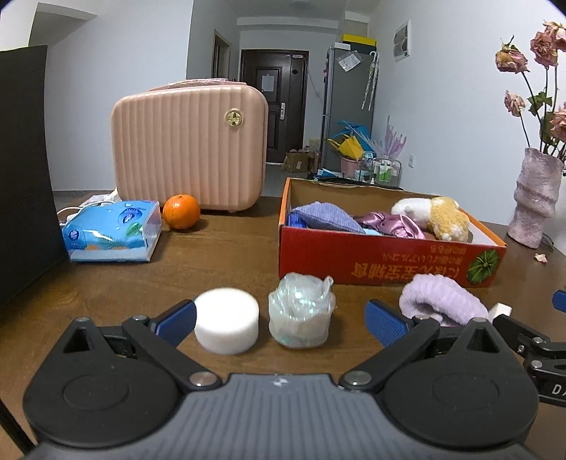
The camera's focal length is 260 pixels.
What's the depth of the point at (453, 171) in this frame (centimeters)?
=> around 114.9 centimeters
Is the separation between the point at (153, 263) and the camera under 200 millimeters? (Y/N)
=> N
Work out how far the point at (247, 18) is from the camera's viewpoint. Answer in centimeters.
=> around 327.4 centimeters
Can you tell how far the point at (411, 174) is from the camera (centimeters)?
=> around 169.6 centimeters
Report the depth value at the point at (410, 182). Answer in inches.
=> around 67.4 inches
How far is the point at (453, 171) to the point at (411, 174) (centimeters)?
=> around 55.6 centimeters
